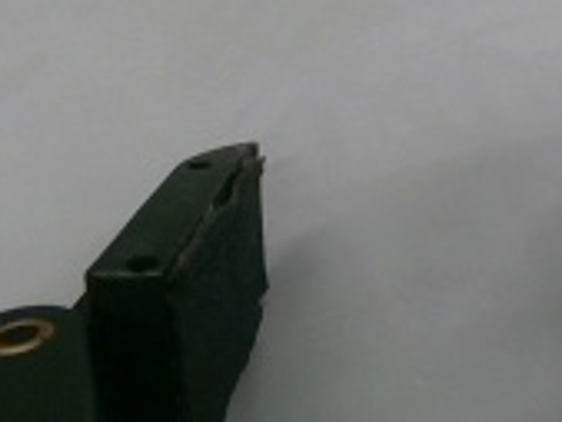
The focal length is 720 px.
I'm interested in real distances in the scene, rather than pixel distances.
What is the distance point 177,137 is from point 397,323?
52 millimetres

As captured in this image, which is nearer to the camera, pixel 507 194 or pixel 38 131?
pixel 507 194

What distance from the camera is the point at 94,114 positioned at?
13.9 centimetres

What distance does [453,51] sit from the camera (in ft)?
0.432

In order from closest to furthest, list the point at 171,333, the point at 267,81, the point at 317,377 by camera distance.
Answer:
the point at 171,333 < the point at 317,377 < the point at 267,81

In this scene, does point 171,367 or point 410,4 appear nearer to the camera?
point 171,367

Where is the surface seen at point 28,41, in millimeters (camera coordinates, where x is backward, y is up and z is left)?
(-149, 34, 49)

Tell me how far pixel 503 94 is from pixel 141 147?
0.217ft

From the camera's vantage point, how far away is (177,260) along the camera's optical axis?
0.072m

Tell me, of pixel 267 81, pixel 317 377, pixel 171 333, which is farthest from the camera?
pixel 267 81

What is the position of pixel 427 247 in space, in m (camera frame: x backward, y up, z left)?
(-0.117, -0.006, -0.024)

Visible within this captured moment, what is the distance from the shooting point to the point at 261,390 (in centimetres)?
11.2

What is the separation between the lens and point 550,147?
0.120 meters

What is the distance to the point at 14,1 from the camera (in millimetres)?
155

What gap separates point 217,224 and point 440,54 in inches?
2.74

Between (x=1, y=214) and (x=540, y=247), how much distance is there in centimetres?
9.2

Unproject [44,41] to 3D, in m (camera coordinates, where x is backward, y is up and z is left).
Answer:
(-0.149, 0.034, 0.046)

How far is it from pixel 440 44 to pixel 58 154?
73mm

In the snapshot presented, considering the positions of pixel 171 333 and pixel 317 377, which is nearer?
pixel 171 333

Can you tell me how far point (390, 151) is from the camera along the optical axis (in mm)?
125

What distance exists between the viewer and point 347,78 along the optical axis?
0.437 ft

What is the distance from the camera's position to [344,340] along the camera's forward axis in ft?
0.370

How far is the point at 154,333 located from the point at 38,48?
9.6 centimetres
